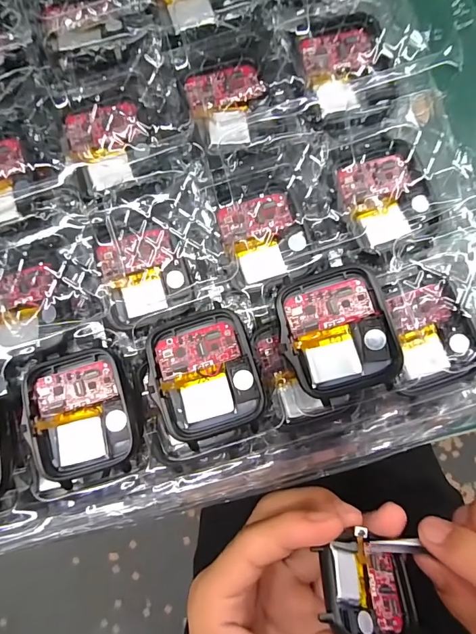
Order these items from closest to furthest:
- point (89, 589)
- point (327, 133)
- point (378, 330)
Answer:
point (378, 330) → point (327, 133) → point (89, 589)

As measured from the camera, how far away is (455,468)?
0.927m

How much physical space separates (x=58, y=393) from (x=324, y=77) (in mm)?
163

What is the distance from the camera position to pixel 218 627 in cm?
17.2

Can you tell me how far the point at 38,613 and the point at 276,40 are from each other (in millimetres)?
1156

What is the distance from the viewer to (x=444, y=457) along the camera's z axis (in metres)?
0.925

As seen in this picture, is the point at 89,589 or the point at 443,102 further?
the point at 89,589

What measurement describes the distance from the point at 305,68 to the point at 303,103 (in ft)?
0.046

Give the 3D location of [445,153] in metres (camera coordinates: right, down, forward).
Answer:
(0.081, -0.064, 0.148)

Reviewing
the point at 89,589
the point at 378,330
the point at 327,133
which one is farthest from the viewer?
the point at 89,589

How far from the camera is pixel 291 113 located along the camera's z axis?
0.155 metres

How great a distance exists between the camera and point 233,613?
0.572ft

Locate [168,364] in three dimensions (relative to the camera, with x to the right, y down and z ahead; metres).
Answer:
(-0.026, 0.018, 0.142)

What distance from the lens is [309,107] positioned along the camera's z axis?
0.155m

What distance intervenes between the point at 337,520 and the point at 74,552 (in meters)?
0.985

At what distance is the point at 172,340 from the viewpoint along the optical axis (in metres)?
0.144

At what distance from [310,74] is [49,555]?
42.50 inches

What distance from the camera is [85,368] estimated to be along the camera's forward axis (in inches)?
5.71

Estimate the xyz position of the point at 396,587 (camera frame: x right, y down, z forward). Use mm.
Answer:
(68, 116, 164)

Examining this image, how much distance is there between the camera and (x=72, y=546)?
0.908m

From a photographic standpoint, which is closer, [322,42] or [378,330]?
[378,330]

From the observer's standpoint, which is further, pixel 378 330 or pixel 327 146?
pixel 327 146

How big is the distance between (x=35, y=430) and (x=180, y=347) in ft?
0.199
